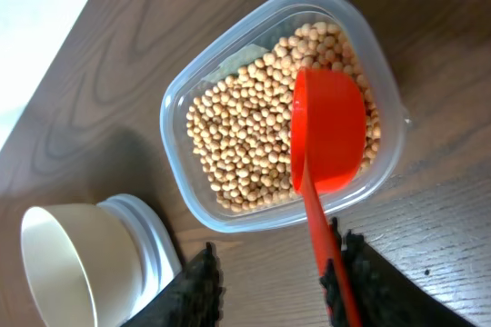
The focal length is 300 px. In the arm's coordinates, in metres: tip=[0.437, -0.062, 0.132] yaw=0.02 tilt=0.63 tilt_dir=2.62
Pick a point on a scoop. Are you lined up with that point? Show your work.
Scoop: pixel (328, 113)
Spot straight below the gripper: (378, 190)
Error right in the picture: about -0.004 m
Error up in the picture: about 0.052 m
Picture right, in the arm's axes = (cos(yaw), sin(yaw)) = (cos(0.02), sin(0.02)) = (1.000, 0.020)
Picture up, in the arm's axes = (-sin(yaw), cos(yaw)) = (-0.020, 1.000)
Move = error right * picture right + error up * picture up = -0.004 * (1.000, 0.020) + 0.052 * (-0.020, 1.000) = (-0.005, 0.052) m
Target = tip + move = (0.437, -0.062) + (-0.005, 0.052) = (0.432, -0.010) m
Length of the move = sqrt((-0.005)^2 + 0.052^2) = 0.052 m
Lined up (within 0.02 m)? 0.052 >= 0.02, so no
